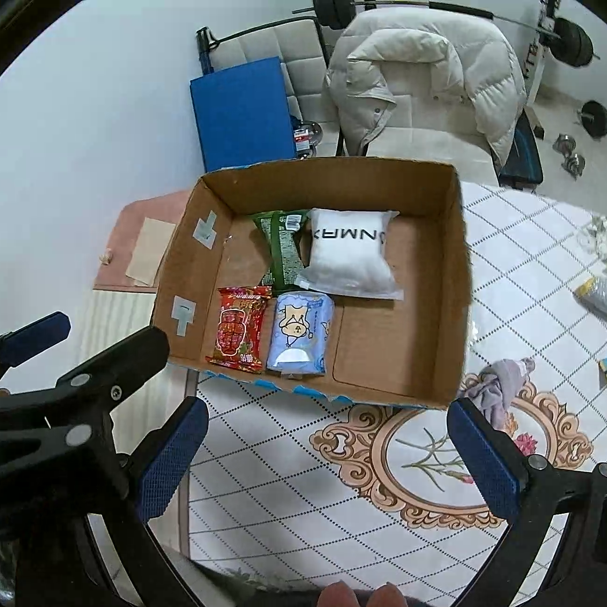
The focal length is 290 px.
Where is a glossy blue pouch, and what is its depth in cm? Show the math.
Location: (304, 314)
Endpoints: (272, 330), (328, 337)
Apparent size = sqrt((328 - 272)^2 + (337 - 330)^2) = 56 px
Actual size: about 6.7 cm
Depth = focal length * actual size / apparent size = 290 * 6.7 / 56 = 34.7 cm
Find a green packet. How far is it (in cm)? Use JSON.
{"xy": [280, 228], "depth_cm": 34.0}
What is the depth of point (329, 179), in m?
0.32
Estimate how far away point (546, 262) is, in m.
0.31
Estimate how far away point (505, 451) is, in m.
0.07
